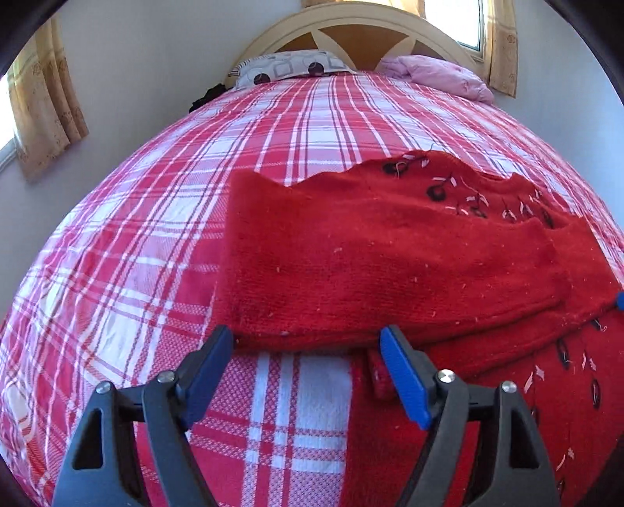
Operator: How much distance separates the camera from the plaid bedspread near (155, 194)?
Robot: about 0.272 m
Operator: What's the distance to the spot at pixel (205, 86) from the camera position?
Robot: about 1.294 m
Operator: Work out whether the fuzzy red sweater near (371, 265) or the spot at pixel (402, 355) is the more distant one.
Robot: the fuzzy red sweater near (371, 265)
